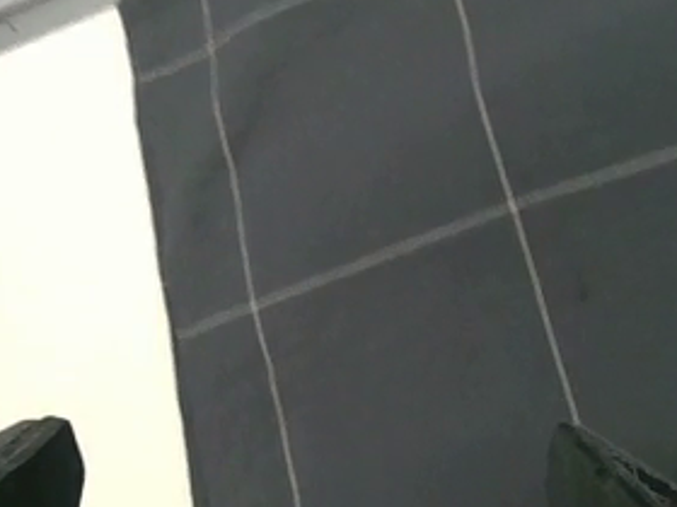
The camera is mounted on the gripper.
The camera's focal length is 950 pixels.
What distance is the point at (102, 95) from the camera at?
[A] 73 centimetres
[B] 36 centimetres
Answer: [B] 36 centimetres
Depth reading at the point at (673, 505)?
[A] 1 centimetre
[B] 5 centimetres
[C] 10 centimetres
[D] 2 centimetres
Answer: [C] 10 centimetres
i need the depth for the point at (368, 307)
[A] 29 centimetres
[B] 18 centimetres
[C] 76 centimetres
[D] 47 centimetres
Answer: [A] 29 centimetres
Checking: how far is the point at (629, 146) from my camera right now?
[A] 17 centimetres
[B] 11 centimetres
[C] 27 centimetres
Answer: [C] 27 centimetres
